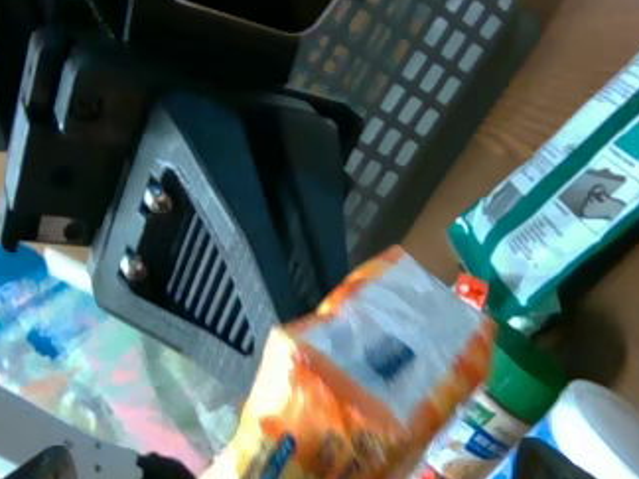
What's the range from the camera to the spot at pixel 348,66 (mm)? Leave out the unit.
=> 600
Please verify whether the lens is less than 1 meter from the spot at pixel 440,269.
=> yep
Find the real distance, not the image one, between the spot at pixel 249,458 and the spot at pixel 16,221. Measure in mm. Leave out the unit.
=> 118
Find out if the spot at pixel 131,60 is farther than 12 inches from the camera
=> nope
